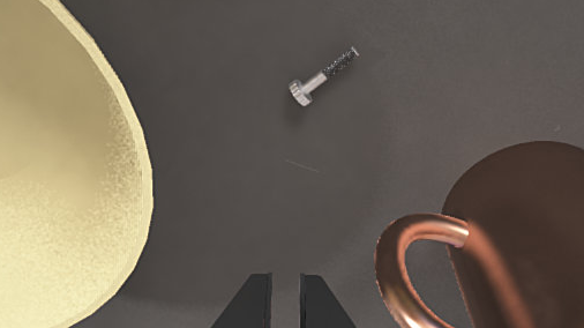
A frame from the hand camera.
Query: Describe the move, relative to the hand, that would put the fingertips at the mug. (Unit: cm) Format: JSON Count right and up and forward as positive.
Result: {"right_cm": 7.3, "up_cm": -4.5, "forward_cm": 4.6}
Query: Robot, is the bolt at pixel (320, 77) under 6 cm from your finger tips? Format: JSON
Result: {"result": false}
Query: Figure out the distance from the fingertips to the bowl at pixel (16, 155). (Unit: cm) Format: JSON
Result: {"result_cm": 15.8}
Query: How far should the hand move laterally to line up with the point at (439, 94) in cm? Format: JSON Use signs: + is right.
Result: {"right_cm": 5.3}
